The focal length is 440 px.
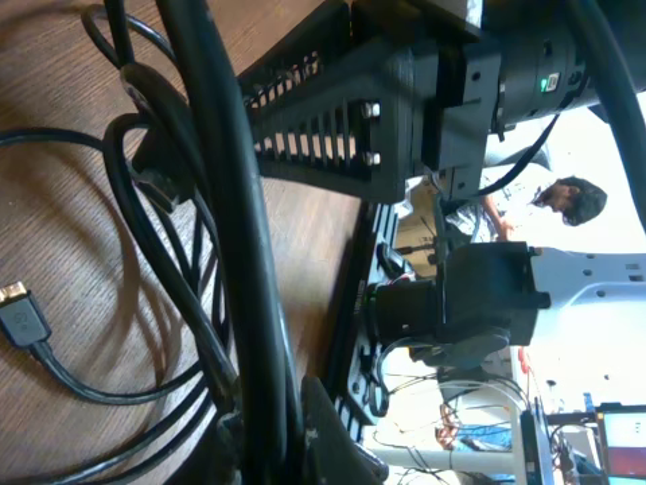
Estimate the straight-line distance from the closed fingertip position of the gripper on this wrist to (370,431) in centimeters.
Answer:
33.2

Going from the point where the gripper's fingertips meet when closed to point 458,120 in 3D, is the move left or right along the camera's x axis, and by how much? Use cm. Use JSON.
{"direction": "right", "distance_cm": 5.9}

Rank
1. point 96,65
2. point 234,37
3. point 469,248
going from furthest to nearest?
point 469,248 > point 234,37 > point 96,65

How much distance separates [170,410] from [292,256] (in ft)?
0.573

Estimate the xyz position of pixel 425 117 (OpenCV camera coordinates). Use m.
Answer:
(0.040, -0.048, 0.174)

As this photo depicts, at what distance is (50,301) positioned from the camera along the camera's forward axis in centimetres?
18.8

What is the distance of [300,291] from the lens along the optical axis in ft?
1.244

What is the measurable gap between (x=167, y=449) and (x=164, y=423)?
0.043 ft

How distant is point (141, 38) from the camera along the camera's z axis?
26.8 cm

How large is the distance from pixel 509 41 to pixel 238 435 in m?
0.184

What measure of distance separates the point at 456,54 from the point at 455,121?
2.4 centimetres

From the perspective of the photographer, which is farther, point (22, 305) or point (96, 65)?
point (96, 65)

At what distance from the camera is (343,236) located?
480mm

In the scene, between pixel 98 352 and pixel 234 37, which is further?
pixel 234 37

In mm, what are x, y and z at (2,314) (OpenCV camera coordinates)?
(-129, 29, 164)

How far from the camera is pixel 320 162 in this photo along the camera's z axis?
7.40 inches

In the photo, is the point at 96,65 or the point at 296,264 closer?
the point at 96,65

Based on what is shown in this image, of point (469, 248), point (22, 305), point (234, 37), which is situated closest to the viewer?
point (22, 305)

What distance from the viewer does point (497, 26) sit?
0.186 meters

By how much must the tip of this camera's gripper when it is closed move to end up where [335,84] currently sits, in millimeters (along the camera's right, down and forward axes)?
(13, -92, 68)

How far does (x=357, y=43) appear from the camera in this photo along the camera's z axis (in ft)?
0.674

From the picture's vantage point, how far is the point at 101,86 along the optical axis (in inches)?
9.22

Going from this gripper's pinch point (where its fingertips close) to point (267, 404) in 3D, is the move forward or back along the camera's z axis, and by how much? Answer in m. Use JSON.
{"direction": "back", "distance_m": 0.032}

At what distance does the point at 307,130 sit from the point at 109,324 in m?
0.137

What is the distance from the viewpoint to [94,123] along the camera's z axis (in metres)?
0.226

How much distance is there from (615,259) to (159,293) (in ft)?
1.103

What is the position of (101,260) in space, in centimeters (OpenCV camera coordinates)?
(-11.3, 0.9, 21.4)
